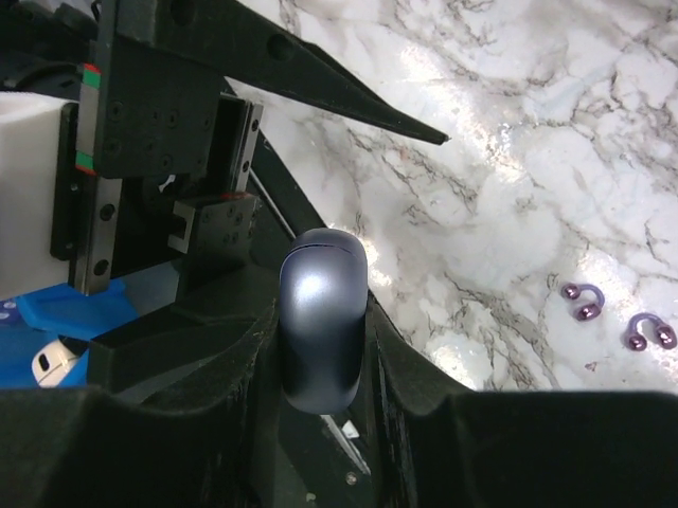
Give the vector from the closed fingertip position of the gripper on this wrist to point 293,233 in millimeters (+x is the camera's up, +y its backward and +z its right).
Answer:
(41, -239, -38)

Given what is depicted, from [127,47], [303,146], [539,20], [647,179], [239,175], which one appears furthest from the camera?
[303,146]

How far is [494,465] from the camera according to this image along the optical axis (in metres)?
0.030

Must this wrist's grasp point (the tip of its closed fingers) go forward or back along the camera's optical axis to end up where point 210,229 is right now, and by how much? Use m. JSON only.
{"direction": "forward", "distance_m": 0.032}

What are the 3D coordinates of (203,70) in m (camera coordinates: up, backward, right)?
(0.063, -0.140, -0.047)

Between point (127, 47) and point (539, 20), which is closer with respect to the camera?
point (127, 47)

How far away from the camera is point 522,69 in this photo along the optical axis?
1.043ft

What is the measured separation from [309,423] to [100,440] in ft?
1.224

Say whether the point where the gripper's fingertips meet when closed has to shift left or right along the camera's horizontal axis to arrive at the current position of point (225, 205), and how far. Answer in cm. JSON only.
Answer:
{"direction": "left", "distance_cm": 4.6}

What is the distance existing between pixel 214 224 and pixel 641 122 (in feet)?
0.992

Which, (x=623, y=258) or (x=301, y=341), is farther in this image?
(x=623, y=258)

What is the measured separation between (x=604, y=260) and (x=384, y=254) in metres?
0.166

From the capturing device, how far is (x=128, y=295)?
452 millimetres

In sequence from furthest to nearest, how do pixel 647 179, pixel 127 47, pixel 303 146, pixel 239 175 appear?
pixel 303 146
pixel 647 179
pixel 239 175
pixel 127 47

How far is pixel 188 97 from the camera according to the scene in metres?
0.138

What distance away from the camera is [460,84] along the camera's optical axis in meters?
0.334

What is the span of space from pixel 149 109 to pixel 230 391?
0.311ft

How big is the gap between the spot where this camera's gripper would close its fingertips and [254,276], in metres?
0.074

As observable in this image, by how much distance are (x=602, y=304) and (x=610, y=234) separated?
51 mm

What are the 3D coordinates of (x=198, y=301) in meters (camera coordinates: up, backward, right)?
(-0.019, -0.173, -0.060)

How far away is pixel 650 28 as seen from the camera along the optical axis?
11.41 inches

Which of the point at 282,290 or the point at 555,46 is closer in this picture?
the point at 282,290

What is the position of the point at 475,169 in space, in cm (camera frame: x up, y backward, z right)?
(6.9, -33.1, 10.6)

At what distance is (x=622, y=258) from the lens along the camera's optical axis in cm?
29.8

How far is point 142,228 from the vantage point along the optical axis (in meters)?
0.165

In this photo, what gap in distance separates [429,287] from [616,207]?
148mm

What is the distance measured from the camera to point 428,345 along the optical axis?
0.347 m
